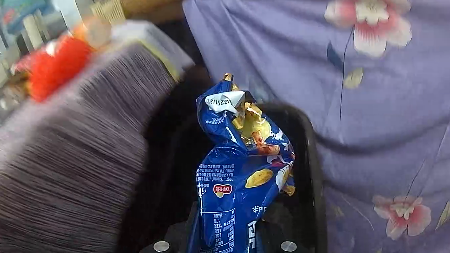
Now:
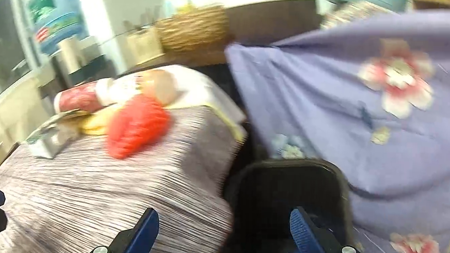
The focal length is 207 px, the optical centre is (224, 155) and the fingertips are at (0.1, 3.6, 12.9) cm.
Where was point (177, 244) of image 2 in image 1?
[74, 186]
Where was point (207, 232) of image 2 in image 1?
[111, 171]
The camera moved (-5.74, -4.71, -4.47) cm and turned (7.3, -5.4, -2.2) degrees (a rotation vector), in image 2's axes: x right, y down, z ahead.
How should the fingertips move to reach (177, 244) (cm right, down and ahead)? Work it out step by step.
Match in image 1: (74, 186)
Lens distortion: too large to triangulate
Depth: about 17.6 cm
Right of the camera: about -4.4 cm
Down from the camera: about 8.3 cm
From the fingertips = (right, down, depth) - fingertips = (-4.4, 8.3, 17.6) - (0.1, 3.6, 12.9) = (-4.5, 4.7, 4.7) cm
Between the fingers? no
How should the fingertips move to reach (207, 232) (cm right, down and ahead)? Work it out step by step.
Match in image 1: (111, 171)
Lens distortion: too large to triangulate
Depth: about 19.3 cm
Right of the camera: about -1.7 cm
Down from the camera: about 7.6 cm
From the fingertips = (right, down, depth) - fingertips = (-1.7, 7.6, 19.3) - (0.1, 3.6, 12.9) = (-1.8, 4.0, 6.4) cm
Between the fingers? no
